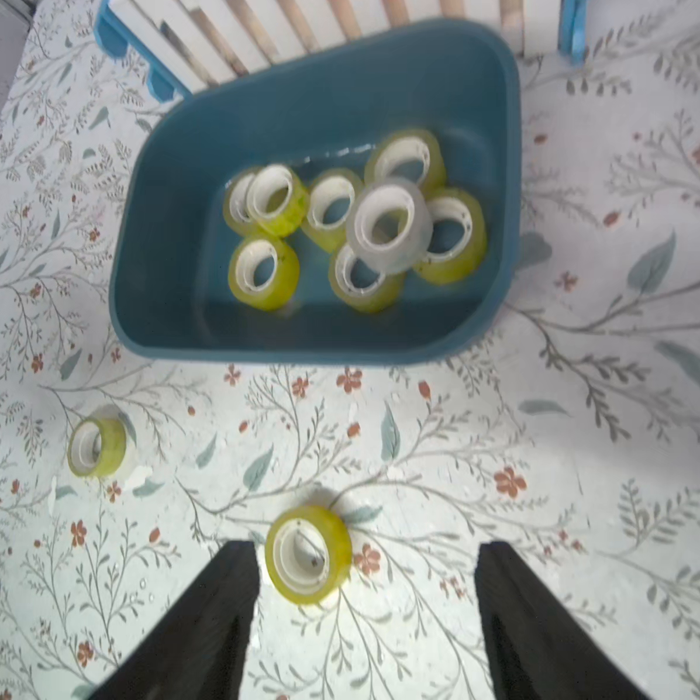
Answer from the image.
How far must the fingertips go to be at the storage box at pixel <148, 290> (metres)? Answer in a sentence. Distance is 0.246 metres.
